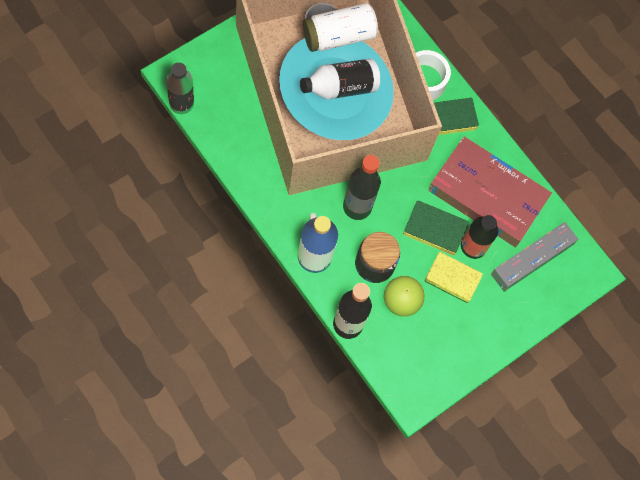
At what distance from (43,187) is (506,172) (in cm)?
134.5

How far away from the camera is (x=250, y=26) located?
2.270m

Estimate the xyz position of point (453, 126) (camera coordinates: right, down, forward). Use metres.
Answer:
(0.277, -0.235, 2.395)

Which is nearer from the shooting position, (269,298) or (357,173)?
(357,173)

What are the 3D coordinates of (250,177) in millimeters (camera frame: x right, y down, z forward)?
(-141, -127, 2350)

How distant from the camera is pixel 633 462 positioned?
9.780ft

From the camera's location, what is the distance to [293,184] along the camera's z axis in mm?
2290

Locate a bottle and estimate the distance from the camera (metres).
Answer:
(353,312), 2.107 metres

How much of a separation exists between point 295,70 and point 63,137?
103.9 cm

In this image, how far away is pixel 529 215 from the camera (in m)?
2.325

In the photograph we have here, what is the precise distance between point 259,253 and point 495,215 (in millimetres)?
925

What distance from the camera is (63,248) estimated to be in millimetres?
3046

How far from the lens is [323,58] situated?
237.0 centimetres

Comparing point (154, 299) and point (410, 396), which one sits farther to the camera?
point (154, 299)

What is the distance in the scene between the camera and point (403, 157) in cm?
233.2

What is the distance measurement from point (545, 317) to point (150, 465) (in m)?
1.124

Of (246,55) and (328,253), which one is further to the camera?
(246,55)

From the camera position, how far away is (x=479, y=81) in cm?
330.2
